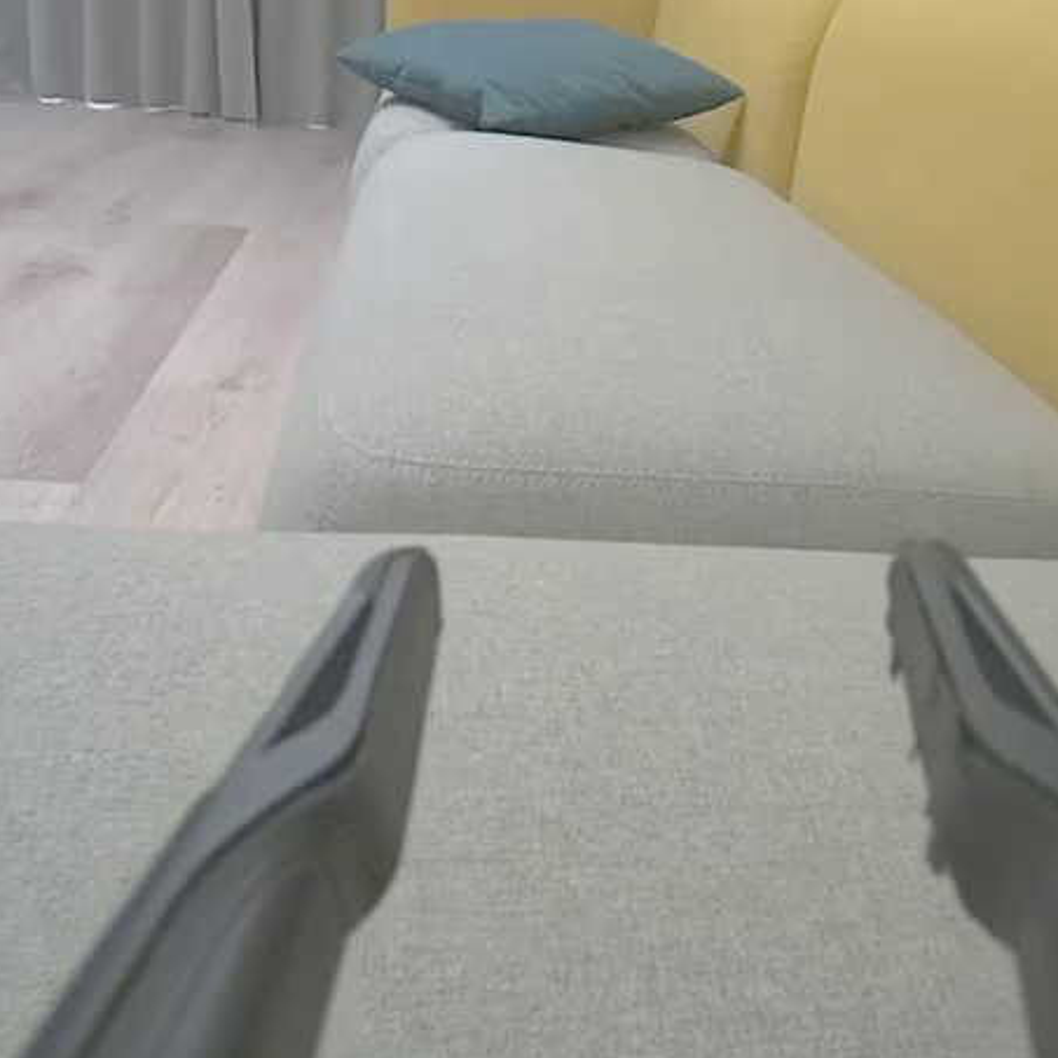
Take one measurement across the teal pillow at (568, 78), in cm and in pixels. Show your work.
Actual span ≈ 56.8 cm
Endpoints: (366, 78), (724, 78)
Span in pixels = 724 − 366 = 358 px
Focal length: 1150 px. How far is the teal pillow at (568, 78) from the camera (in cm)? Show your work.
Distance from the camera = focal length × actual span ÷ span in pixels = 1150 × 56.8 ÷ 358 = 182.5 cm
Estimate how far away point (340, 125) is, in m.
3.60
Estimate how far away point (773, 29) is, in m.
1.79
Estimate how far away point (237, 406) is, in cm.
149.8
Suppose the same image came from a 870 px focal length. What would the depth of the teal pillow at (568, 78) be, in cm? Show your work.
Distance from the camera = focal length × actual span ÷ span in pixels = 870 × 56.8 ÷ 358 = 138.0 cm
